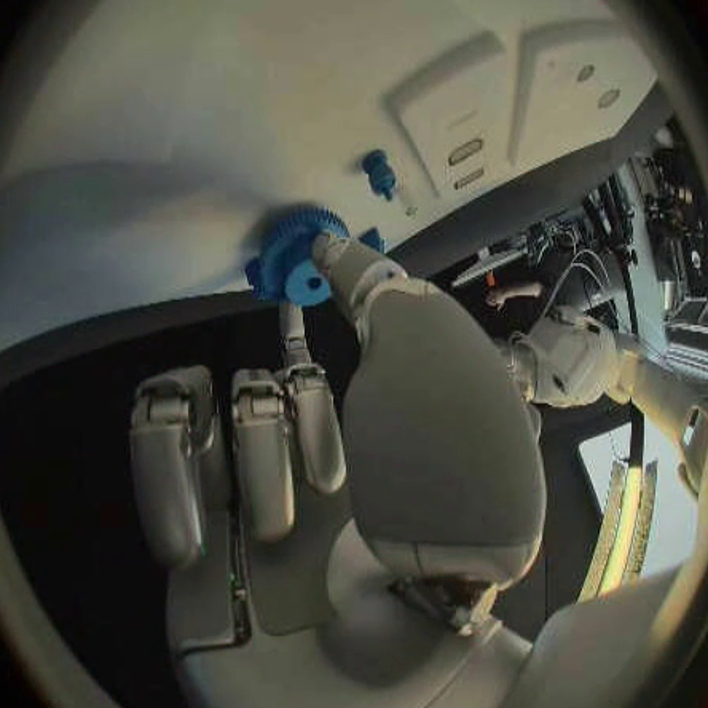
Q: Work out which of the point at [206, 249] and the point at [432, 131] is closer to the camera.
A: The point at [432, 131]
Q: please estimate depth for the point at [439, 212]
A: 0.195 m
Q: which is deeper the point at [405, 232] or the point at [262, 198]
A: The point at [405, 232]
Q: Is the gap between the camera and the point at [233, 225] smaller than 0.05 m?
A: Nope
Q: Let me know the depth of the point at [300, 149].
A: 0.074 m
